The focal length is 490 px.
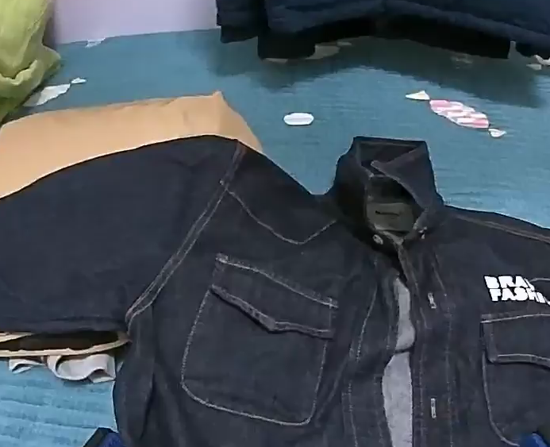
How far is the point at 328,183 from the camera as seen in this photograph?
0.610 meters

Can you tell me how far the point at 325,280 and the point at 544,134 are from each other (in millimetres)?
493

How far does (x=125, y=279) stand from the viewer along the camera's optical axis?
389 mm

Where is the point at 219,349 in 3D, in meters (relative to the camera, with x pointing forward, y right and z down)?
(0.391, -0.047, 0.102)

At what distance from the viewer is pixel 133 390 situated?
345 mm

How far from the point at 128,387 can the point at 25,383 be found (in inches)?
5.82

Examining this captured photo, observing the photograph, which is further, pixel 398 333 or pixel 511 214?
pixel 511 214

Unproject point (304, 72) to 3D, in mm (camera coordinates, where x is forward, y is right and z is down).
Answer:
(848, 48, -272)

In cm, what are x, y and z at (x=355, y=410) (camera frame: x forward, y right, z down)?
(37.6, 6.5, 15.2)

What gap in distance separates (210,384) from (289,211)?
8.18 inches

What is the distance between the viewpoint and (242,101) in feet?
2.569

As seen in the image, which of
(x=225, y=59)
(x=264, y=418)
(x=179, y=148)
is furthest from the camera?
(x=225, y=59)

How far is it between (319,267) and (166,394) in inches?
7.77

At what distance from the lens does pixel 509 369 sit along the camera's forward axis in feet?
1.269

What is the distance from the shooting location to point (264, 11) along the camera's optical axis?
710mm

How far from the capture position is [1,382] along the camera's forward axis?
412mm

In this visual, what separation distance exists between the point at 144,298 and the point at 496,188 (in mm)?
460

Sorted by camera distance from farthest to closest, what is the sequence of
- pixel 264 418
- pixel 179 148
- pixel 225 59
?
1. pixel 225 59
2. pixel 179 148
3. pixel 264 418

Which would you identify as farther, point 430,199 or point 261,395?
point 430,199

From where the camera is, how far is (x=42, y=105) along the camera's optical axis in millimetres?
844

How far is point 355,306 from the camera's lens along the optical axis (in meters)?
0.445

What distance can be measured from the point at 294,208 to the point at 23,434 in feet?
1.163

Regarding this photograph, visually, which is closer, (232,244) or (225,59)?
(232,244)
